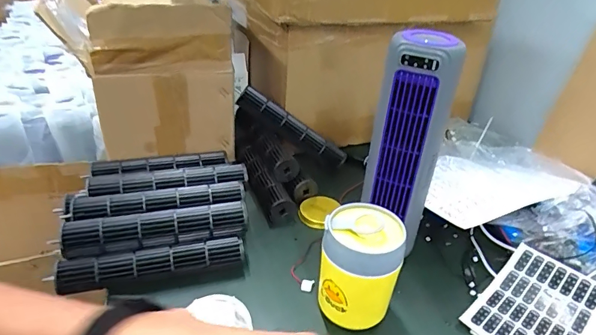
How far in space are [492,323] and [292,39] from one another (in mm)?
546

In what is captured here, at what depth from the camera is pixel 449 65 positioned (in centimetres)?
46.1

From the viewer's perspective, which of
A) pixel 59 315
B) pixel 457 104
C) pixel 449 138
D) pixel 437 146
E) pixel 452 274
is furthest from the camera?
pixel 457 104

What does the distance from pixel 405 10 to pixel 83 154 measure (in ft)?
3.173

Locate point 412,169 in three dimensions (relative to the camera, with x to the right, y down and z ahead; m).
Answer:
(0.146, 0.003, 0.535)

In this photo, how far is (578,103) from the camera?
30.58 inches

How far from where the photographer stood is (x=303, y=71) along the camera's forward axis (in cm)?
77.5

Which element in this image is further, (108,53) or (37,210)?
(37,210)

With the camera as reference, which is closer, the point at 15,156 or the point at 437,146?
the point at 437,146

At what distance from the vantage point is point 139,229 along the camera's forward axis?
1.788ft

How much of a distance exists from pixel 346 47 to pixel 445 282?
1.450 ft

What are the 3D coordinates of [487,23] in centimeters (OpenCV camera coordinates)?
(37.9, -28.8, 83.7)

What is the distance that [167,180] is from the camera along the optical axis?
2.094 feet

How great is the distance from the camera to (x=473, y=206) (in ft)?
1.992

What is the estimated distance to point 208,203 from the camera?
0.586 m

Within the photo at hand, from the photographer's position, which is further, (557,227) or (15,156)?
(15,156)

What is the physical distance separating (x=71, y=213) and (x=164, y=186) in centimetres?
12.6

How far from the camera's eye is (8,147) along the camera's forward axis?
1094 millimetres

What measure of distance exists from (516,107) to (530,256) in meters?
0.440

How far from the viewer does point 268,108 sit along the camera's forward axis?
776mm

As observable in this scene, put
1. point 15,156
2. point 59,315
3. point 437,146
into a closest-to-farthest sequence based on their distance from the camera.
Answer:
point 59,315 → point 437,146 → point 15,156

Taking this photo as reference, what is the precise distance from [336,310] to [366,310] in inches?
1.38

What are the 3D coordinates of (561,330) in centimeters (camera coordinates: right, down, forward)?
(32.7, 20.3, 51.9)
